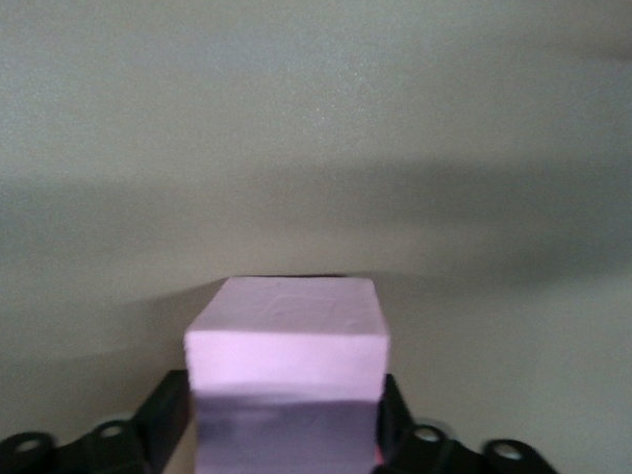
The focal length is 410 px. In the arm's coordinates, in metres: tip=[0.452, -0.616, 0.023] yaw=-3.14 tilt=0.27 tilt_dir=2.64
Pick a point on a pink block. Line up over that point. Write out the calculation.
Pink block: pixel (285, 332)
Spot straight below the gripper: (280, 400)
Offset right in the image ≈ -0.002 m
Offset up in the image ≈ 0.041 m
Image right, in the arm's axes = (cos(yaw), sin(yaw)) = (cos(-3.14), sin(-3.14)) = (-1.000, -0.002)
Image up, in the arm's axes = (-sin(yaw), cos(yaw)) = (0.002, -1.000)
Move = offset right · image right + offset up · image up = -0.002 · (-1.000, -0.002) + 0.041 · (0.002, -1.000) = (0.002, -0.041) m
New position = tip + move = (0.452, -0.616) + (0.002, -0.041) = (0.454, -0.657) m
Distance to move = √(0.002² + (-0.041)²) = 0.041 m
Lined up before the move (within 0.02 m)? 0.041 ≥ 0.02, so no
